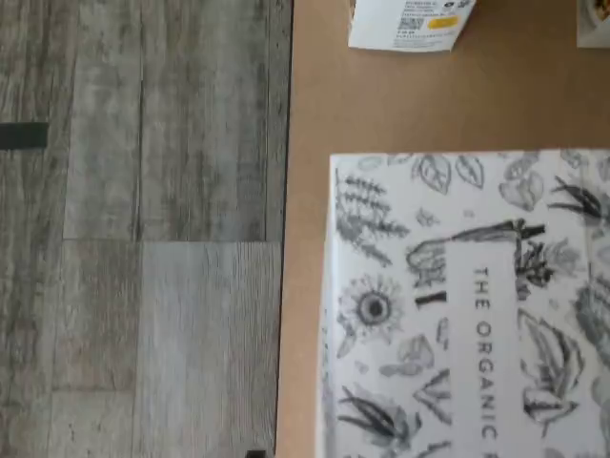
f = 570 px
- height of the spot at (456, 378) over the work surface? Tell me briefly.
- It's 188 mm up.
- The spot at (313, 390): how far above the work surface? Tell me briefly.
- Its height is 0 mm.
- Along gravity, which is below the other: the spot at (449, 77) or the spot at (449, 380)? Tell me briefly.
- The spot at (449, 77) is lower.
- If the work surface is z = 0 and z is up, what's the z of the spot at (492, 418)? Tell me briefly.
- It's 189 mm up.
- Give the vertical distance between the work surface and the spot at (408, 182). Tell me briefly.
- It's 184 mm up.
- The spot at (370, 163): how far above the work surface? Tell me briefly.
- It's 183 mm up.
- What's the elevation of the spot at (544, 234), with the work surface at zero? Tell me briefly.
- It's 186 mm up.
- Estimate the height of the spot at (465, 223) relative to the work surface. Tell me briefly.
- Its height is 186 mm.
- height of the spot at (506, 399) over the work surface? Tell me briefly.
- It's 189 mm up.
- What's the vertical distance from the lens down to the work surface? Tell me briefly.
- It's 311 mm up.
